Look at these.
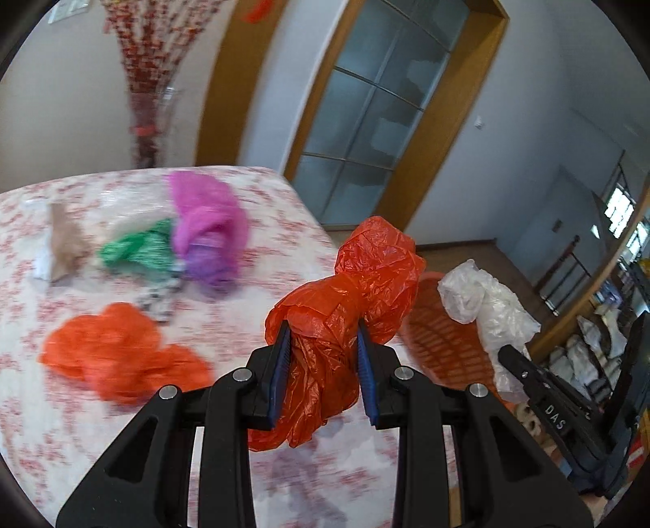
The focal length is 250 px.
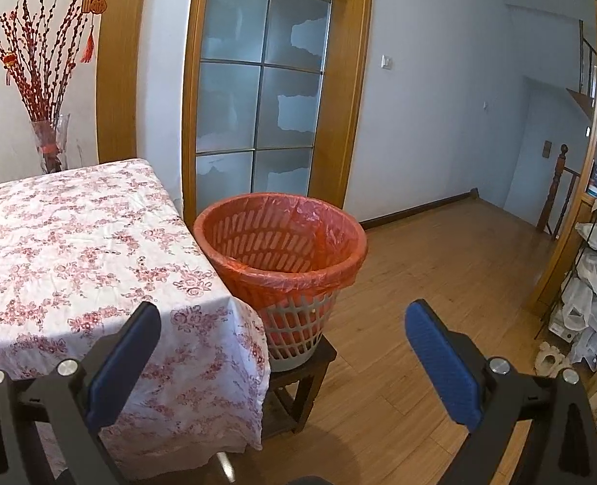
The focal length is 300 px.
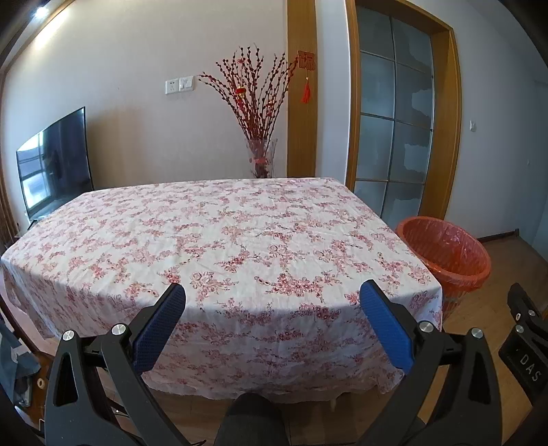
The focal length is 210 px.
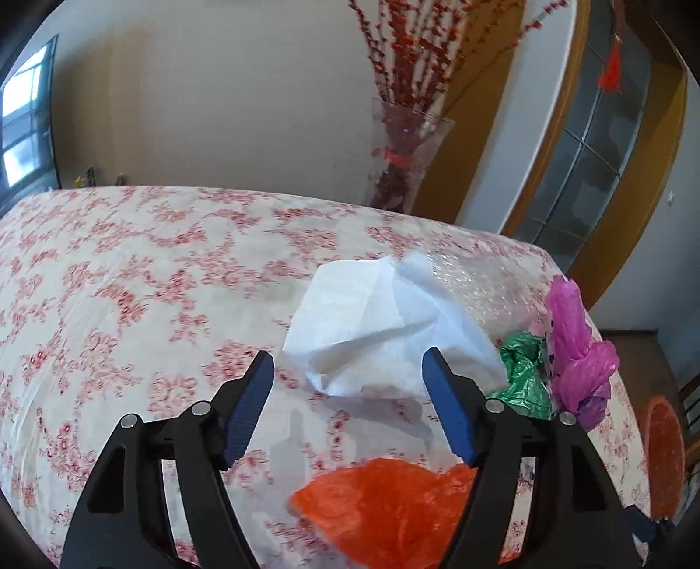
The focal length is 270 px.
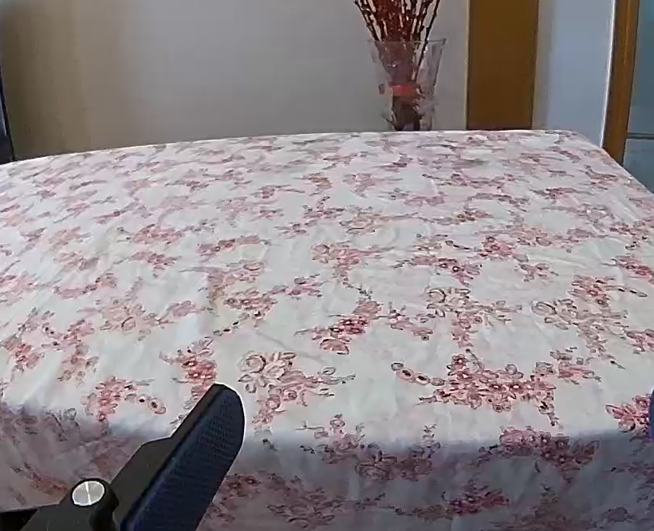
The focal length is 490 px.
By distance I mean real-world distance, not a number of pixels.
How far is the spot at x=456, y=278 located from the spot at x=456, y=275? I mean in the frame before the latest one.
0.3cm.
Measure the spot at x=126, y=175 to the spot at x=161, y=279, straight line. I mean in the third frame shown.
122.3cm.
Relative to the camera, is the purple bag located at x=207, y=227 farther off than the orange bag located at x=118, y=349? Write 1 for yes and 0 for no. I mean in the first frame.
1
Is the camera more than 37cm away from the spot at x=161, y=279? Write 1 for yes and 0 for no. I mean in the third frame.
0
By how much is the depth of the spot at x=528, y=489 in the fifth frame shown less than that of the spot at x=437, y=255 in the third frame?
25.8cm.
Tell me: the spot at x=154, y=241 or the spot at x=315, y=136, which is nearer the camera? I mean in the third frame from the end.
The spot at x=154, y=241.
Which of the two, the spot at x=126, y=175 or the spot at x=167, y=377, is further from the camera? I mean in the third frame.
The spot at x=126, y=175.
